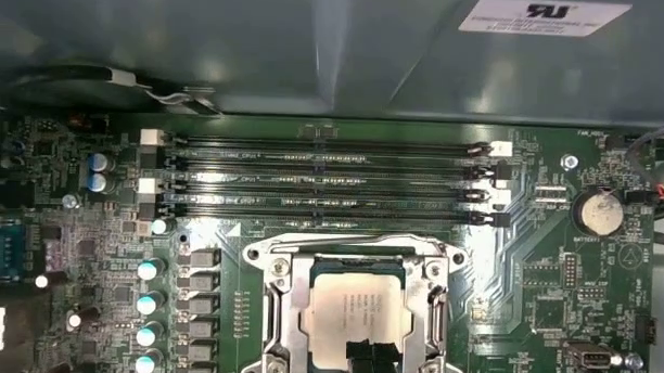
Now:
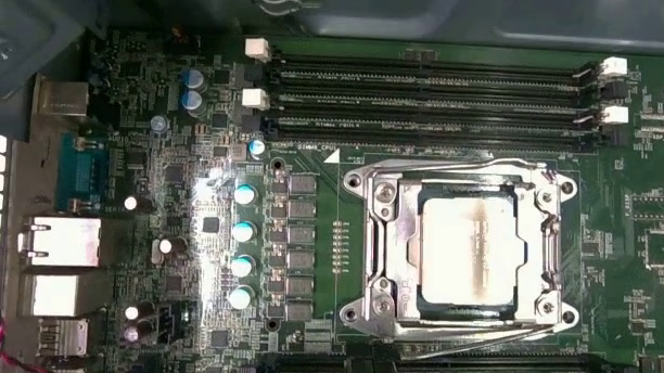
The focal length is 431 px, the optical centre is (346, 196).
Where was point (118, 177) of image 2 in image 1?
[35, 251]
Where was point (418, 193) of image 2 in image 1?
[310, 268]
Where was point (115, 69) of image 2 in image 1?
[28, 149]
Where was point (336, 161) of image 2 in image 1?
[238, 234]
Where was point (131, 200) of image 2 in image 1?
[42, 278]
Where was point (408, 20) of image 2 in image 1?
[302, 102]
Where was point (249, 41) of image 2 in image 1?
[143, 132]
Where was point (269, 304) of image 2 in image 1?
[176, 365]
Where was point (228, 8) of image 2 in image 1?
[124, 98]
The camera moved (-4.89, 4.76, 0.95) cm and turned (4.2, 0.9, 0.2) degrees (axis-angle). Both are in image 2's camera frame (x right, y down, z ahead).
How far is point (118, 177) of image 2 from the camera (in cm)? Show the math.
Same point in image 1: (35, 251)
Lens distortion: small
With the camera's turn undone = (35, 251) rotated by (-4.2, -0.9, -0.2) degrees = (21, 285)
Shift in y = 285 - 177 = 108 px
Pixels from centre = 285 - 196 = 89 px
Depth = (focal length * move down - pixels from centre * move ahead) / shift = (431 * 4.76 - 89 * 0.95) / 108 = (2051.56 - 84.55) / 108 = 1967.01 / 108 = 18.2 cm
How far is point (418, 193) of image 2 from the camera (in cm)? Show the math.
Same point in image 1: (310, 268)
Lens distortion: small
With the camera's turn undone = (310, 268) rotated by (-4.2, -0.9, -0.2) degrees = (303, 301)
Shift in x = 303 - 418 = -115 px
Pixels from centre = 303 - 346 = -43 px
Depth = (focal length * move right - pixels from centre * move ahead) / shift = (431 * (-4.89) - (-43) * 0.95) / (-115) = (-2107.59 - (-40.85)) / (-115) = -2066.74 / (-115) = 18.0 cm
